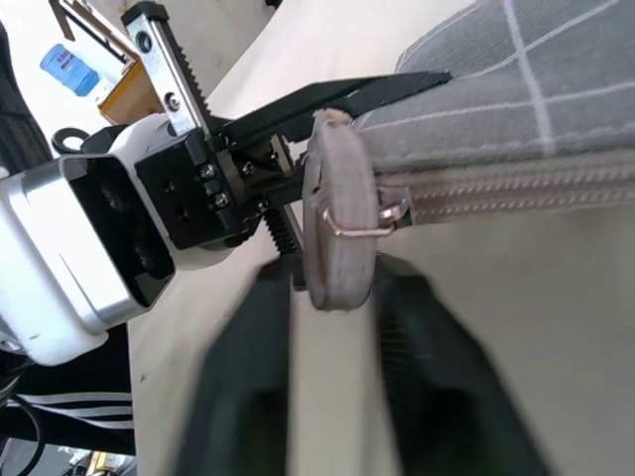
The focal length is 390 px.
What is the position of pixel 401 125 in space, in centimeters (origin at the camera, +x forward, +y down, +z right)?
(8.4, -2.4, 1.9)

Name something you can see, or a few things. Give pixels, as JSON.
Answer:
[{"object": "small metal ring", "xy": [369, 222]}]

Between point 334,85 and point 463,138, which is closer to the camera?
point 463,138

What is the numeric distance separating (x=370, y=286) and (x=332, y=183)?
2.1 cm

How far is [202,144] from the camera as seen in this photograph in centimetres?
12.1

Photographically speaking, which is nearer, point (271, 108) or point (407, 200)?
point (407, 200)

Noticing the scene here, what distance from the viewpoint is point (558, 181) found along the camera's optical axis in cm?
7.1

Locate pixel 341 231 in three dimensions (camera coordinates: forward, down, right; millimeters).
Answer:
(74, -1, 6)

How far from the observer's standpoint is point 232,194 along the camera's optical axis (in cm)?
12.8

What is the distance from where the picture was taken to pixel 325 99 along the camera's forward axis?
0.120 metres

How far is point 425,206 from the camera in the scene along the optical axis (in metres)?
0.079

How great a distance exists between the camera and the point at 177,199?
12.7 centimetres

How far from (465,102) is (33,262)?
104mm

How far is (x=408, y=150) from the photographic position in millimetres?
79

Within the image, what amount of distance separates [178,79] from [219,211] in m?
0.044

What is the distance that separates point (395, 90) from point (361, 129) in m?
0.030

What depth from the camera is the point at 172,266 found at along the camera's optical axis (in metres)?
0.134
